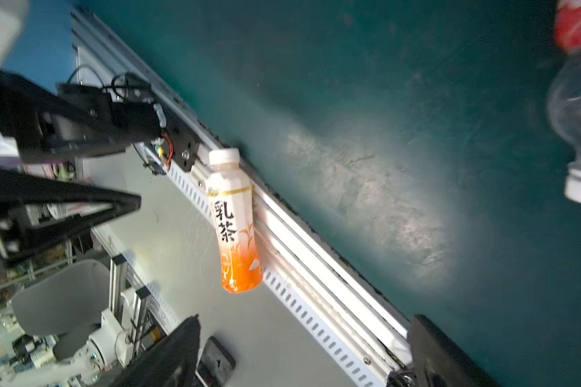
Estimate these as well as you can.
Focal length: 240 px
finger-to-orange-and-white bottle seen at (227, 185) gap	23.9 centimeters
